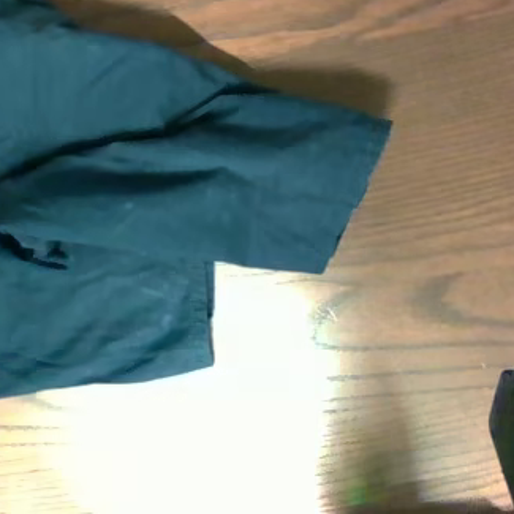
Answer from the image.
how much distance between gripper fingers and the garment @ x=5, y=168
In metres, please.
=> around 0.340 metres
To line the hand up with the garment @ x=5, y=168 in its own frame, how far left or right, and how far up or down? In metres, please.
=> left by 0.171 metres and down by 0.047 metres
